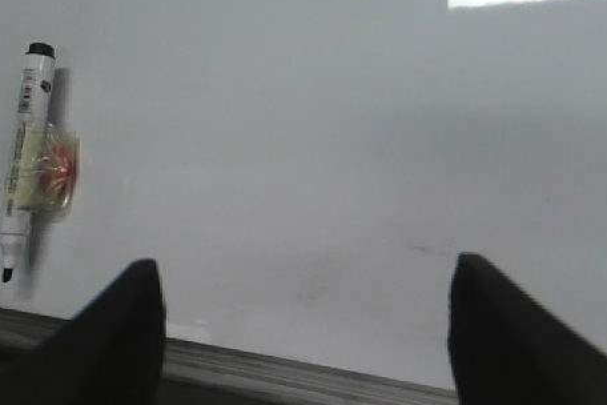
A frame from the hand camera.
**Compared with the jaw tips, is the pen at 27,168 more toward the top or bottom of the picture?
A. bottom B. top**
B

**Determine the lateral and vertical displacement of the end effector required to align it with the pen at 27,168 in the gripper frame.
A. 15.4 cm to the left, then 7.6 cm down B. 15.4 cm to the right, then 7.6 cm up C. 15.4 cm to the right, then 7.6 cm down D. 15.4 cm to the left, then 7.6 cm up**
A

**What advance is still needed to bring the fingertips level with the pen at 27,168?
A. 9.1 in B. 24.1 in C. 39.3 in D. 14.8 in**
A

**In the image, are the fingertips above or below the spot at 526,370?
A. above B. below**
A

